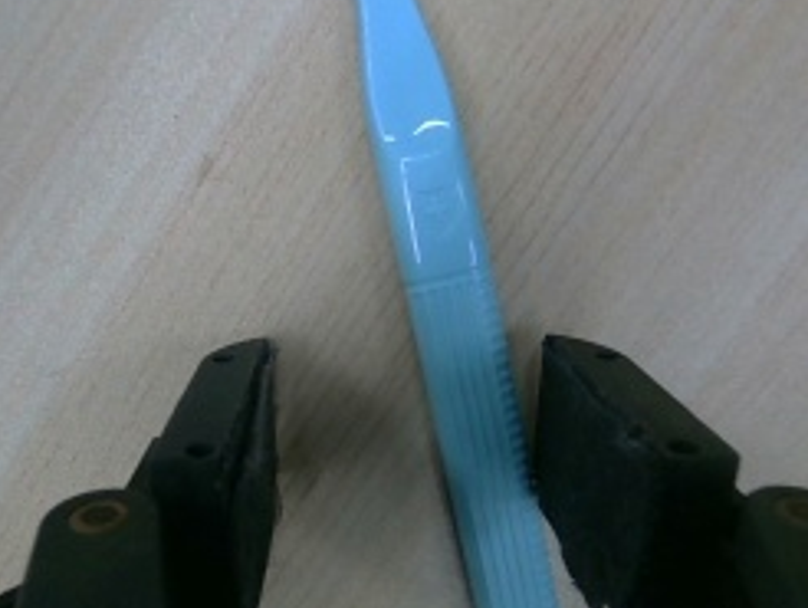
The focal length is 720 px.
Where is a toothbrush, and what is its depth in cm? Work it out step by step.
Location: (415, 139)
Endpoints: (417, 350), (501, 332)
Size in the image = sqrt((501 - 417)^2 + (350 - 332)^2) = 86 px
Real size: about 1.3 cm
Depth = focal length * real size / size in the image = 720 * 1.3 / 86 = 10.9 cm
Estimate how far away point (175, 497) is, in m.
0.068
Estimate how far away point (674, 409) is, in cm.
7.6
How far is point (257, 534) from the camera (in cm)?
8.1
